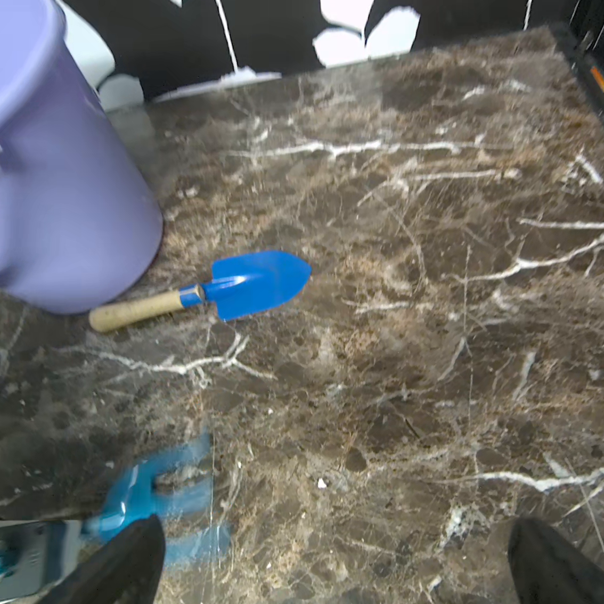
> If columns are counted from the image's right edge, is the blue trowel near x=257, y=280's column number minus the wooden handle's positive or negative? Return JSON.
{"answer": "negative"}
> Going left to right through the image, is the blue trowel the first of the blue trowel and the wooden handle you would count? Return JSON.
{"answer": "no"}
